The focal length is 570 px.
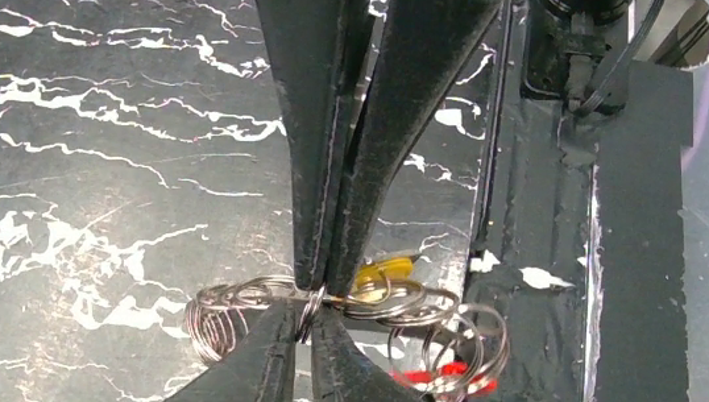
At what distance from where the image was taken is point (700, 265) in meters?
0.353

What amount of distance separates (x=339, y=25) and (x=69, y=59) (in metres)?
0.368

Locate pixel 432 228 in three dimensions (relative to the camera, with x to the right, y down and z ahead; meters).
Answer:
(0.047, 0.017, 0.350)

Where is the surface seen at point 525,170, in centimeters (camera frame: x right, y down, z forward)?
(10.9, -1.9, 37.7)

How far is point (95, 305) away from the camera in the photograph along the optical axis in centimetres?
31.0

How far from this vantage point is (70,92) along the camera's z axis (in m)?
0.376

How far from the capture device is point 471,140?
383 millimetres

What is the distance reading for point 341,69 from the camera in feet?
0.301

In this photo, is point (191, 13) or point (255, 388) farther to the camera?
point (191, 13)

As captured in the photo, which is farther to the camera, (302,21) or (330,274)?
(330,274)

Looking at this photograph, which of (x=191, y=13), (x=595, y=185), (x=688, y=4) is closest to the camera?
(x=595, y=185)

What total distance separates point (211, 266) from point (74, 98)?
0.518 feet

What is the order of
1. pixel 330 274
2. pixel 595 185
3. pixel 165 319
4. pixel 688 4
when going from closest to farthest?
1. pixel 330 274
2. pixel 165 319
3. pixel 595 185
4. pixel 688 4

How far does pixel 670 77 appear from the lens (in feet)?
1.374

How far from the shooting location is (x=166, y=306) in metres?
0.313

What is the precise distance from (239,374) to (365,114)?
0.155 feet

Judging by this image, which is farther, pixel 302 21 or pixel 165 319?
pixel 165 319

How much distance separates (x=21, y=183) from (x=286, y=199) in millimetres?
167

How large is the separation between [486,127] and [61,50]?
29.9 centimetres

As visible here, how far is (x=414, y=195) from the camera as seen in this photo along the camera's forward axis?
0.360 m

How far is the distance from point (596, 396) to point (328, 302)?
9.35 inches

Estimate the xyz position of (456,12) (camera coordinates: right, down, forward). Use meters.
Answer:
(0.014, -0.026, 0.082)

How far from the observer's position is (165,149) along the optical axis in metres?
0.362
